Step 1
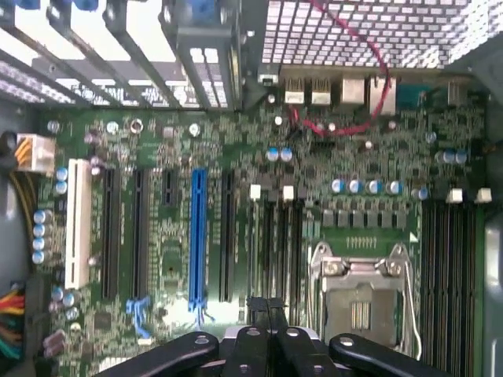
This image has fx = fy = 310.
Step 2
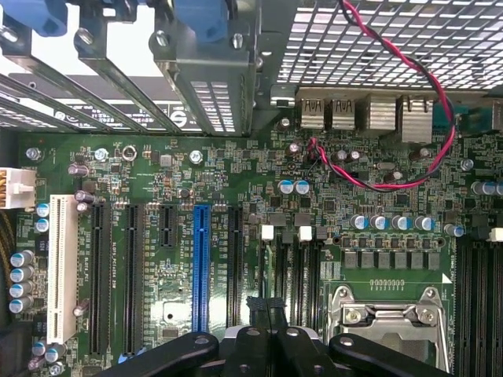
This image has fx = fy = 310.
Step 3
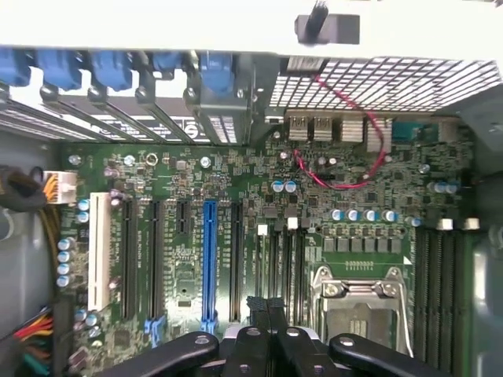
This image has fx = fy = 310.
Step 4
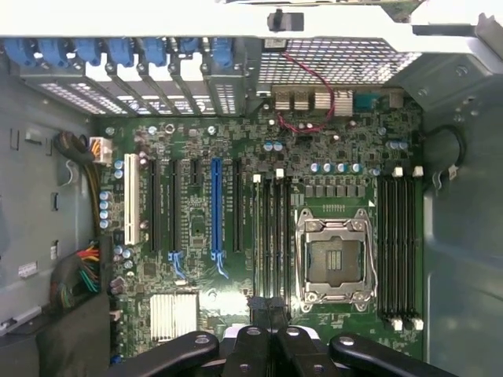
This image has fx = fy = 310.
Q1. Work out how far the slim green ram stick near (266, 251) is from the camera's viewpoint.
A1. approx. 0.304 metres

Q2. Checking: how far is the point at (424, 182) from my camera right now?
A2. approx. 0.310 metres

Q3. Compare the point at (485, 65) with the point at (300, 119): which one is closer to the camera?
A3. the point at (485, 65)

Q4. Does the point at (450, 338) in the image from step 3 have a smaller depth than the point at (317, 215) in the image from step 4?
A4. yes

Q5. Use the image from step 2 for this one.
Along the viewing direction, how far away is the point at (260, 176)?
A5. approx. 0.193 metres

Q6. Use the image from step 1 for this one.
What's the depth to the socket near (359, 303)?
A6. approx. 0.218 metres

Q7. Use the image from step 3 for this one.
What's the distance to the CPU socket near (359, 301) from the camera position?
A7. approx. 0.234 metres

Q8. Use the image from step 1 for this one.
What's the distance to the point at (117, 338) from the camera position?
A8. approx. 0.217 metres

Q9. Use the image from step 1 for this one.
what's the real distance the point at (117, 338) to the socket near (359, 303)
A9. approx. 0.173 metres

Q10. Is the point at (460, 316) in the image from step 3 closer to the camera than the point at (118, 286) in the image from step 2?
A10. no

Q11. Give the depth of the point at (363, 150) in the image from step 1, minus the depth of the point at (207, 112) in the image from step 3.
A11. 0.083 metres

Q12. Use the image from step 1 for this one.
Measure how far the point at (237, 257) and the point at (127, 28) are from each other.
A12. approx. 0.154 metres

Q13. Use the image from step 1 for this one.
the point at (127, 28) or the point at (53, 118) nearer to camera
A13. the point at (127, 28)

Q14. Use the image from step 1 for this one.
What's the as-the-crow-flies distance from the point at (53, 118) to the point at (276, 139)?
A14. approx. 0.161 metres

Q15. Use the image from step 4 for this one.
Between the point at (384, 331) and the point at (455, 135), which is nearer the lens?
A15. the point at (455, 135)

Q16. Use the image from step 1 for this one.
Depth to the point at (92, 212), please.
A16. approx. 0.218 metres

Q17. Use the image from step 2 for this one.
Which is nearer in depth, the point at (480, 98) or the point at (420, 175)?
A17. the point at (480, 98)

